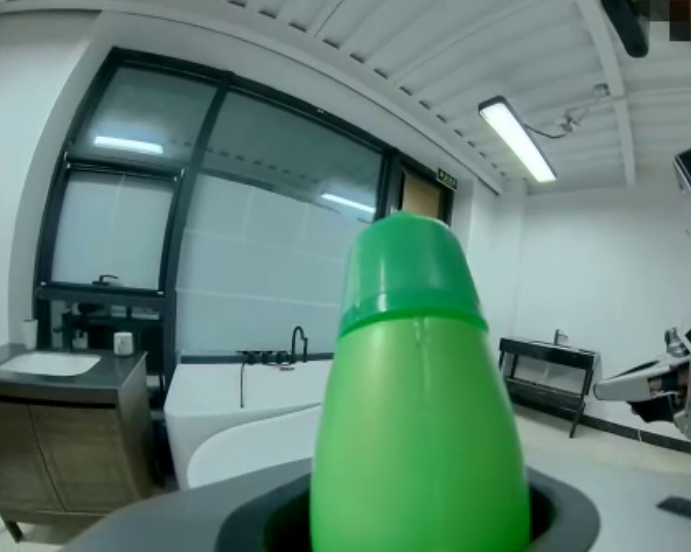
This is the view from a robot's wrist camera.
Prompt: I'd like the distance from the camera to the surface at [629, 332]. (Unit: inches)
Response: 54.2 in

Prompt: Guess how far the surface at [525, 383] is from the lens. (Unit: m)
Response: 2.046 m

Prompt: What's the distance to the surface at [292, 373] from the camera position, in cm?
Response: 167.4 cm

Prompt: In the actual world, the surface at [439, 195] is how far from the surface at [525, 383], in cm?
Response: 233.4 cm

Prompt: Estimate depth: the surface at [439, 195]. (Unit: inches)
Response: 104.9 in

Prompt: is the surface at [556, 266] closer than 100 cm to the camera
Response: No

